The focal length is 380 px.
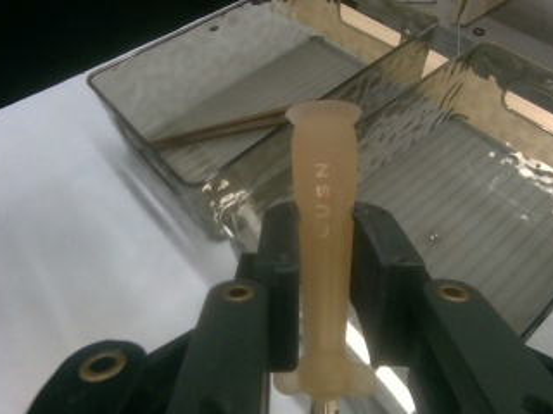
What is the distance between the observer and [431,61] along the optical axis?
402 millimetres

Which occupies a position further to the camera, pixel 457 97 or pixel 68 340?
pixel 457 97

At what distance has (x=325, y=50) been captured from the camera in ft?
1.399

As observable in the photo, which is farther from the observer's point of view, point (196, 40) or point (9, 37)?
point (9, 37)

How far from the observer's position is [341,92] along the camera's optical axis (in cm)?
27.9

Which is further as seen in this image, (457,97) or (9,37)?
(9,37)

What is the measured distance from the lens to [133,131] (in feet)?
0.869

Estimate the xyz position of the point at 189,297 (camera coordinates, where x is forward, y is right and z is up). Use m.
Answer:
(0.274, -0.063, -0.066)

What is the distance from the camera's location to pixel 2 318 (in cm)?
27.8

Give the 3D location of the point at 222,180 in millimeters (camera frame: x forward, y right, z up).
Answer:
(242, -34, 17)

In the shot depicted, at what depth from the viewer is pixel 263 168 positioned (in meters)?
0.264

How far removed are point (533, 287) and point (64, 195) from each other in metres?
0.380

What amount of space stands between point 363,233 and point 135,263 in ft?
0.824

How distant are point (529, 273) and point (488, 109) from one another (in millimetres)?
150

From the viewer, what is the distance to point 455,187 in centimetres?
30.7

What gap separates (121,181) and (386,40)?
290 millimetres

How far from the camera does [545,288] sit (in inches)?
9.87

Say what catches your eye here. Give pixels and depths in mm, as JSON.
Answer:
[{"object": "beige-handled utensil", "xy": [324, 199], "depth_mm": 85}]
